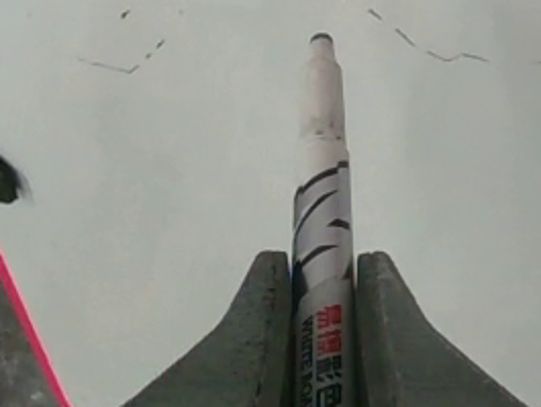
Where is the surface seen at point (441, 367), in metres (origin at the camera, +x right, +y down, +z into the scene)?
(0.018, 0.017, 0.091)

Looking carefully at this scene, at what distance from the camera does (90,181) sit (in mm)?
326

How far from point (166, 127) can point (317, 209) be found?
0.511ft

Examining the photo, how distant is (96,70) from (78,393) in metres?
0.199

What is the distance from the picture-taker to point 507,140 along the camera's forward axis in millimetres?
226

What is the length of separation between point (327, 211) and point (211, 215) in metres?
0.166

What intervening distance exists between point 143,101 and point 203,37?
3.8 cm

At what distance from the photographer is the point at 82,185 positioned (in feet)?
1.084

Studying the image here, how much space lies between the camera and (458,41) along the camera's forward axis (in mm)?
216

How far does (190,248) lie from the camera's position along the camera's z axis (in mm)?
320

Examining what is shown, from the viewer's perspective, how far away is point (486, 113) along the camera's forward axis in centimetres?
22.4

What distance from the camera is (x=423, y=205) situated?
253 millimetres

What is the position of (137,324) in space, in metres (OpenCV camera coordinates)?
(-0.053, 0.049, 0.367)

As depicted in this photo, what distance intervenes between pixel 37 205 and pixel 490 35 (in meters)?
0.207

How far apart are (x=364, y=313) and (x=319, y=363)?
0.017 m

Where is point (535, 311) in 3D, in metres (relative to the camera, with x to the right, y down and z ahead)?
(0.079, 0.032, 0.258)

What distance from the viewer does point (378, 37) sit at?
228 millimetres

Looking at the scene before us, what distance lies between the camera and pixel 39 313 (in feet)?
1.334
